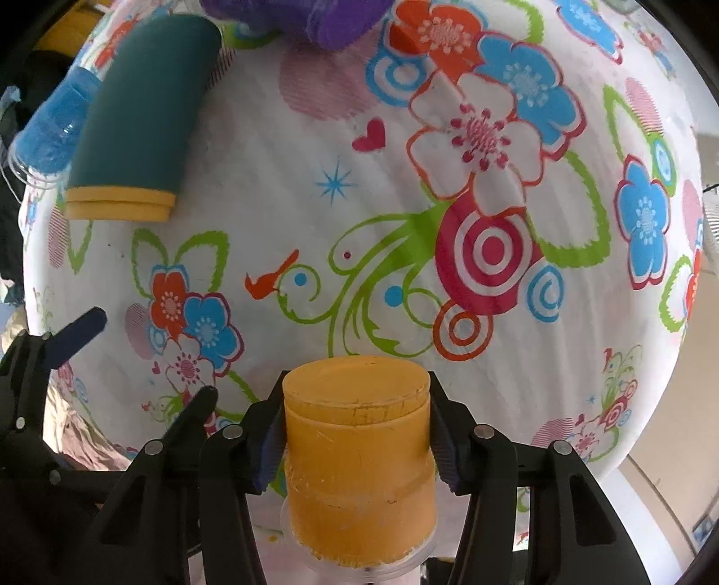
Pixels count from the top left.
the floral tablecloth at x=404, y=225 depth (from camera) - 112 mm
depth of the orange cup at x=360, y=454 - 76 mm
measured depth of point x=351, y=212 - 112 mm
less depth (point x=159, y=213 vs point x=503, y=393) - point x=159, y=213
